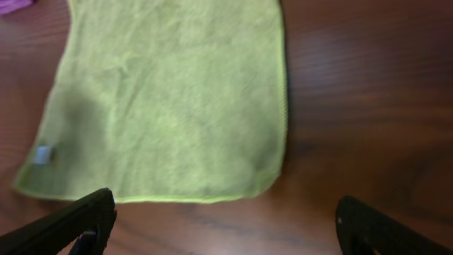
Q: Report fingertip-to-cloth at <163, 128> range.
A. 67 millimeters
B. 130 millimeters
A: B
